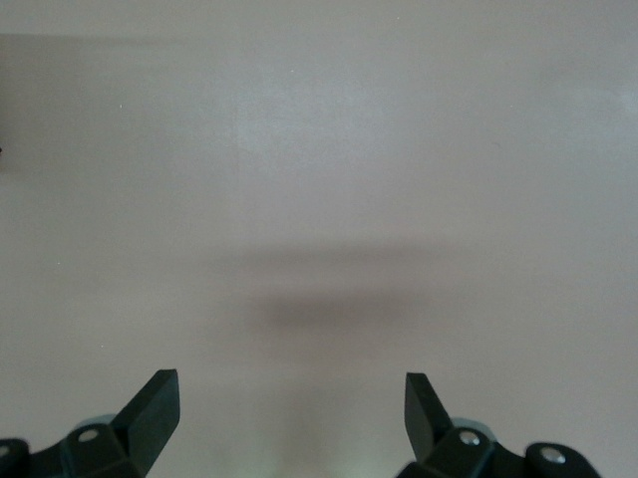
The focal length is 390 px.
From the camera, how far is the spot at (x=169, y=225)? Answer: Seen from the camera, the spot at (x=169, y=225) lies at a depth of 22.2 inches.
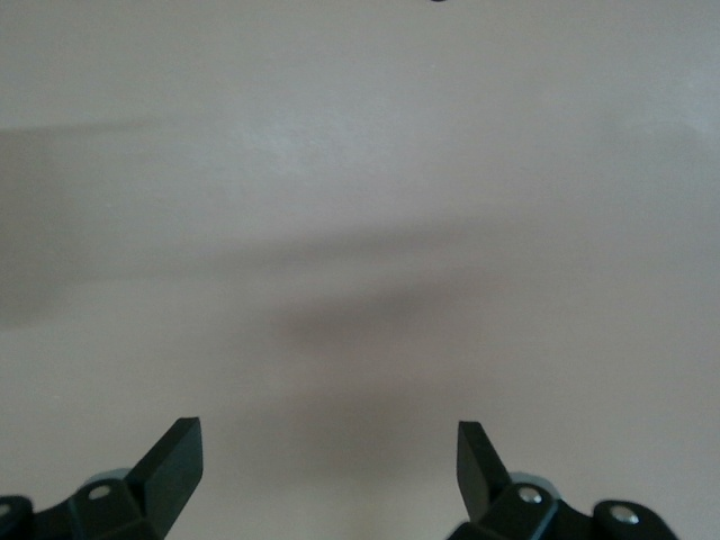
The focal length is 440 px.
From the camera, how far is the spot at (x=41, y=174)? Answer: Seen from the camera, the spot at (x=41, y=174) lies at a depth of 19.1 inches.
